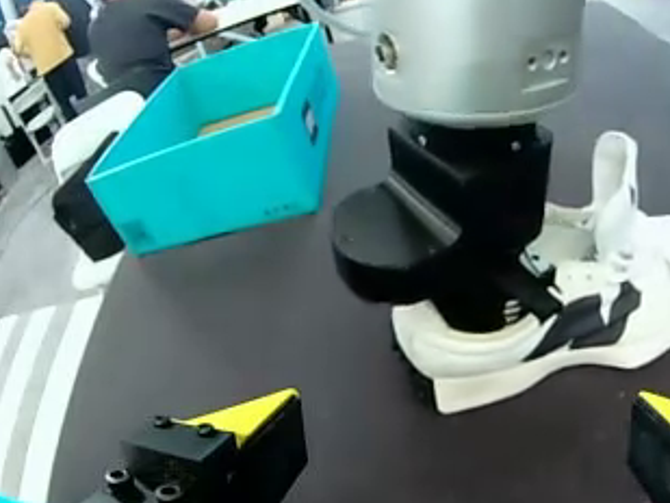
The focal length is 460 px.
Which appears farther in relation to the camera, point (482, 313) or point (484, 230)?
point (482, 313)

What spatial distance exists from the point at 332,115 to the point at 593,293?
1.816 feet

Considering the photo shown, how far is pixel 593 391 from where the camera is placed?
0.298 m

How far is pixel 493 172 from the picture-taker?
19.3 centimetres

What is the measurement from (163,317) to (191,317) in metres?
0.047

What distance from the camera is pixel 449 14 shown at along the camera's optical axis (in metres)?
0.142

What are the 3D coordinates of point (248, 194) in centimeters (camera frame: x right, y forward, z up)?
(-10.9, 55.6, 6.8)

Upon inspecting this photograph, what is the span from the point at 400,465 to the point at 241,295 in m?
0.265

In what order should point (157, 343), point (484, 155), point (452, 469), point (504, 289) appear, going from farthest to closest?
point (157, 343)
point (452, 469)
point (504, 289)
point (484, 155)

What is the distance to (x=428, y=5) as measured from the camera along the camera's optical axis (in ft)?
0.472

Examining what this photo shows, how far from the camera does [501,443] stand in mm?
301

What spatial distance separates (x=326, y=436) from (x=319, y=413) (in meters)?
0.024

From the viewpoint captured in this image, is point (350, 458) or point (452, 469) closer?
point (452, 469)

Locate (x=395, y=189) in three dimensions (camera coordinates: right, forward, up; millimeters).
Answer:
(32, 243, 33)

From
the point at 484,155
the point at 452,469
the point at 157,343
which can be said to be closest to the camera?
the point at 484,155

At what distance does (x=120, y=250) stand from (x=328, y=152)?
102.9cm

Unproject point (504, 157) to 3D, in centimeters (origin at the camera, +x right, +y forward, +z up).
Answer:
(7.6, 19.5, 4.3)

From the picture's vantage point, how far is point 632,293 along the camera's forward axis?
0.266 metres

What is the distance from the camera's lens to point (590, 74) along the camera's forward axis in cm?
61.5

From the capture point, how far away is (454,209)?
20.5 centimetres

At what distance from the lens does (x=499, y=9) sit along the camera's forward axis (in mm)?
135

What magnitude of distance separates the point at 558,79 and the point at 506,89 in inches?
1.02

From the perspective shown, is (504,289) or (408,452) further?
(408,452)
